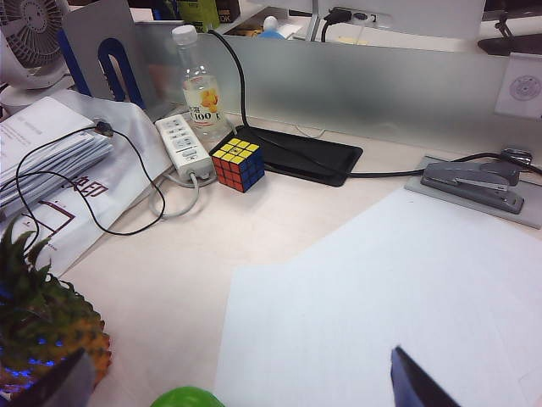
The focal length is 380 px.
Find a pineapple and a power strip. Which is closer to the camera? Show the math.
Pineapple: pixel (47, 321), depth ≈ 34.3 cm
Power strip: pixel (189, 156), depth ≈ 64.3 cm
Comparison: 34.3 < 64.3
Answer: pineapple
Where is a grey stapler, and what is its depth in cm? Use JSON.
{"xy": [480, 182], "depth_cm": 53.6}
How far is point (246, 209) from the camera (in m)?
0.598
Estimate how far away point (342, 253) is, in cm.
51.1
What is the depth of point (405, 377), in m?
0.085
